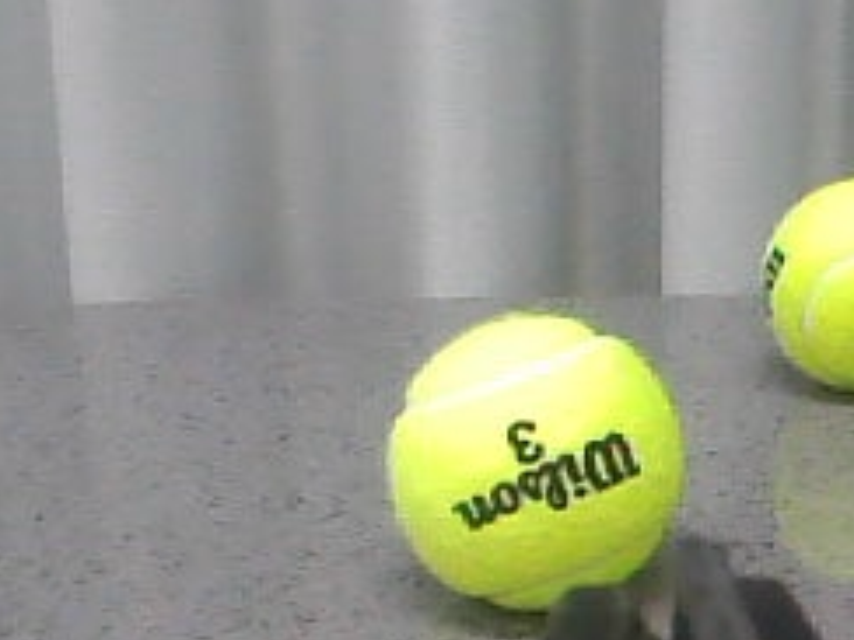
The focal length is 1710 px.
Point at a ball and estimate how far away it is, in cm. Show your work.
Position in the image: (533, 435)
Edge pixels: (390, 461), (684, 461)
Size in pixels = 684 - 390 = 294 px
Real size: about 6.7 cm
Distance = focal length * real size / size in pixels = 1710 * 6.7 / 294 = 39.0 cm
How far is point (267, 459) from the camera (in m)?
0.501
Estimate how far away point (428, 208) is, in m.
0.677
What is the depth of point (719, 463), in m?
0.495
